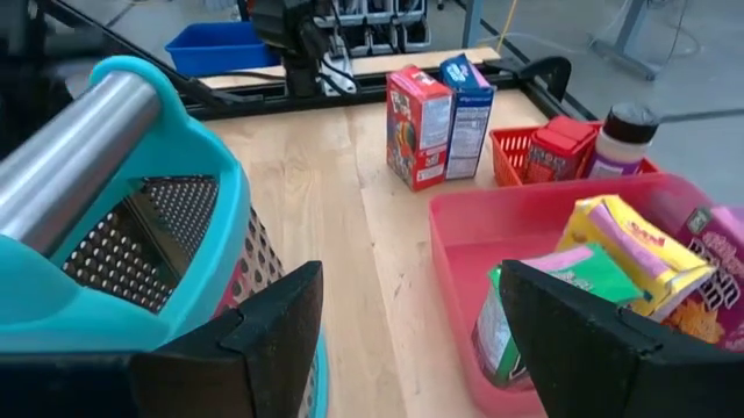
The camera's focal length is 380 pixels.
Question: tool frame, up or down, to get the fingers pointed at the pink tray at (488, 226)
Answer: down

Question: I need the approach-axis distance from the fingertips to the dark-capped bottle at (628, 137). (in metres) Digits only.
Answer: 0.261

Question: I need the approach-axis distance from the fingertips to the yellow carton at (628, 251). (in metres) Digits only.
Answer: 0.105

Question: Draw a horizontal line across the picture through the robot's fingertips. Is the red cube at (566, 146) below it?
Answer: no

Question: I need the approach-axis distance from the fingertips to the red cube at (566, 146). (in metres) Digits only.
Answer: 0.276

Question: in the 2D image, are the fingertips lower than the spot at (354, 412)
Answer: no

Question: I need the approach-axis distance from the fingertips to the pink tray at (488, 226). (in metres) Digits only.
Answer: 0.253

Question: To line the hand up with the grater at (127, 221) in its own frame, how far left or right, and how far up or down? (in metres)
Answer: 0.149 left, then 0.023 down

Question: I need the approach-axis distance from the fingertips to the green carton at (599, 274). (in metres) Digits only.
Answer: 0.093

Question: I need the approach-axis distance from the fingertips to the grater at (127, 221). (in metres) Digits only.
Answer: 0.098

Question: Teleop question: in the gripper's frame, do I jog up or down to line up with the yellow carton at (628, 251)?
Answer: down

